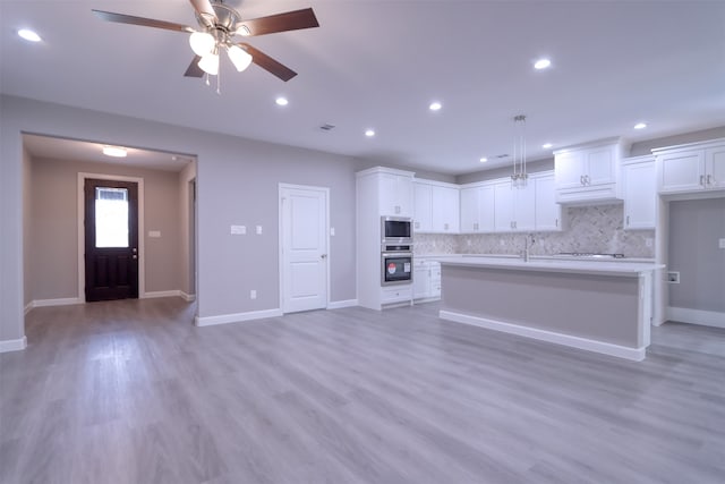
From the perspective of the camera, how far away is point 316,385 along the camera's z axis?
2.86 meters

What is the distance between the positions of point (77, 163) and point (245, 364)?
6.22 meters

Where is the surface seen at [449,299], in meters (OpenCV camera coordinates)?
(1.33, 0.89, 5.23)

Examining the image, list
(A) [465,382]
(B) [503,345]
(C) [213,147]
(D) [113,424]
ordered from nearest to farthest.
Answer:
1. (D) [113,424]
2. (A) [465,382]
3. (B) [503,345]
4. (C) [213,147]

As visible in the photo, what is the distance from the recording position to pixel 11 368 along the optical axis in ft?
10.6

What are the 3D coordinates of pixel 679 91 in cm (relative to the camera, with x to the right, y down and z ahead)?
(343, -163, 368)

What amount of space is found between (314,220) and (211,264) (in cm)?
186

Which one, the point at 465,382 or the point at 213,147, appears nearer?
the point at 465,382

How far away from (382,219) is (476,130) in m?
2.12

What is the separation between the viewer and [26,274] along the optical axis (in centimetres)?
555

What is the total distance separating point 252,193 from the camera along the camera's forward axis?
5371 mm

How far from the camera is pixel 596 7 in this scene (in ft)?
7.74

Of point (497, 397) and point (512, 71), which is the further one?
point (512, 71)

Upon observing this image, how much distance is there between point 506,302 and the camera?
177 inches

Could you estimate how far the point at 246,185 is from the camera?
532 centimetres

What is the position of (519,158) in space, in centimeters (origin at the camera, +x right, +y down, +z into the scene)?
(303, -162, 656)

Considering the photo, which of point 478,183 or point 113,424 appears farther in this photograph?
point 478,183

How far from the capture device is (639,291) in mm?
3414

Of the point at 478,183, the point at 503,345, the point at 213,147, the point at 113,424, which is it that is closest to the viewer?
the point at 113,424

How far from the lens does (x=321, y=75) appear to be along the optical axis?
333cm

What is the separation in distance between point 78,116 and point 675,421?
251 inches

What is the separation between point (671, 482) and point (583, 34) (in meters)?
2.99

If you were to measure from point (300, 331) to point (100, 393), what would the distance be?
7.44 ft
